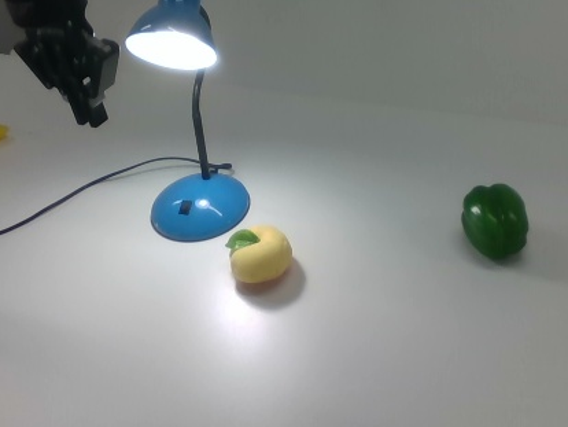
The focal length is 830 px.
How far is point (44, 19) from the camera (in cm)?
79.5
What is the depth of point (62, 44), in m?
0.82
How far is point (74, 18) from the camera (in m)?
0.81
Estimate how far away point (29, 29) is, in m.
0.80
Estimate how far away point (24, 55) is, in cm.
87.6
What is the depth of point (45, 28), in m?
0.80
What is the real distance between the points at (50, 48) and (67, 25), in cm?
4.4
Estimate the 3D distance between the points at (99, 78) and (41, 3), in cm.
9.2
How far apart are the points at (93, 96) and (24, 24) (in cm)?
10.5
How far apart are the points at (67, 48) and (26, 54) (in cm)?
6.9
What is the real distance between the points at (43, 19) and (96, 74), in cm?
7.4
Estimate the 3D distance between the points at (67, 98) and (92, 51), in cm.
8.0
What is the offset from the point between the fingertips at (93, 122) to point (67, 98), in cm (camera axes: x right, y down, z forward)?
-2.3, -2.6, -1.9
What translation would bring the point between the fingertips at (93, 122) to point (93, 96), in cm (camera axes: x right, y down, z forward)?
0.8, -2.7, -3.4
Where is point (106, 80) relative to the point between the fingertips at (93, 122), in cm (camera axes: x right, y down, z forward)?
2.2, -4.3, -4.2
